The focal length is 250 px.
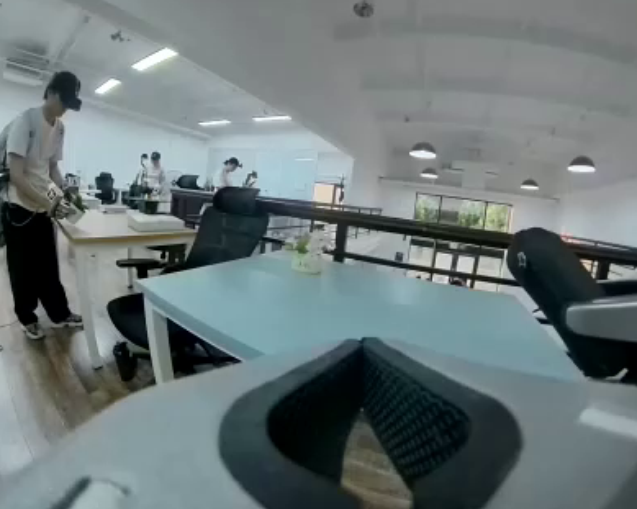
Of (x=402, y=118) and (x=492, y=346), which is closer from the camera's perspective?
(x=492, y=346)

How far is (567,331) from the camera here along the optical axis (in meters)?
0.140

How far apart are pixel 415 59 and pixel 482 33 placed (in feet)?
3.810

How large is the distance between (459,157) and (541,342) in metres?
6.633

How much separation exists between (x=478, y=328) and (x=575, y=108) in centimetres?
534.5

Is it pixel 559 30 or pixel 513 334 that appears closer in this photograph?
pixel 513 334

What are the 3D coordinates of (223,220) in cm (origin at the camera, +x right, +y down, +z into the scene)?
(-57.9, -19.8, 147.4)

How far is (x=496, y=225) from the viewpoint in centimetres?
561.7

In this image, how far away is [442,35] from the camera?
2.327 m

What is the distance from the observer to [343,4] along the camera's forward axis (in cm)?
222.0

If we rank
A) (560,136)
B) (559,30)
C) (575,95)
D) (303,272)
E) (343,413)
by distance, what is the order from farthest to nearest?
1. (560,136)
2. (575,95)
3. (559,30)
4. (303,272)
5. (343,413)

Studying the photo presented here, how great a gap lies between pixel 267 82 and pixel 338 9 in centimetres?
147.7

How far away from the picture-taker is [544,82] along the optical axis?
7.829 feet

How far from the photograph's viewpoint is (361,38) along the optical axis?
2836 mm

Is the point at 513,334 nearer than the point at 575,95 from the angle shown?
Yes

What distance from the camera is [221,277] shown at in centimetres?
85.4

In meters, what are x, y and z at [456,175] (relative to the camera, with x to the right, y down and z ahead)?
(3.743, -2.117, 5.830)

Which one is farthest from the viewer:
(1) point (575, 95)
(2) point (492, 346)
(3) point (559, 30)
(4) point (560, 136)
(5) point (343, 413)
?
(4) point (560, 136)

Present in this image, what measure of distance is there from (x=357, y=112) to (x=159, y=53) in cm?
366.1

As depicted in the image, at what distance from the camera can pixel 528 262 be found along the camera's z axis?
172 millimetres

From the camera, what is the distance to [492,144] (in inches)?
192.28

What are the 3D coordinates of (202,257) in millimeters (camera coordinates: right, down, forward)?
(-686, 30, 1434)

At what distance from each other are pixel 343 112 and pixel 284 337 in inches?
178.00
